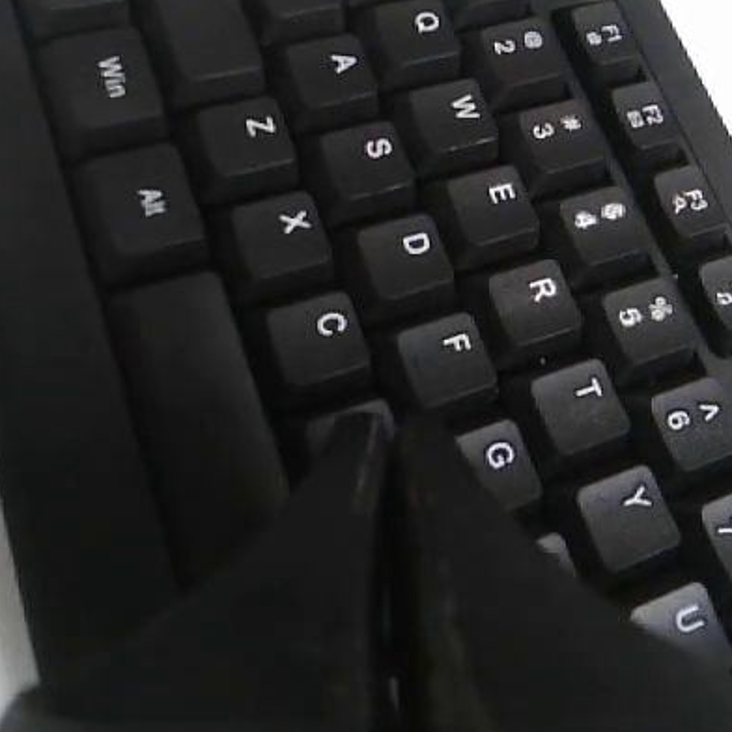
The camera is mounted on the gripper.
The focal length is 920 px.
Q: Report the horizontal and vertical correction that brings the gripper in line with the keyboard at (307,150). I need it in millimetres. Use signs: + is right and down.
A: (-13, -37)
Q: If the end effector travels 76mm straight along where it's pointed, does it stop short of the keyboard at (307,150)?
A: Nope.
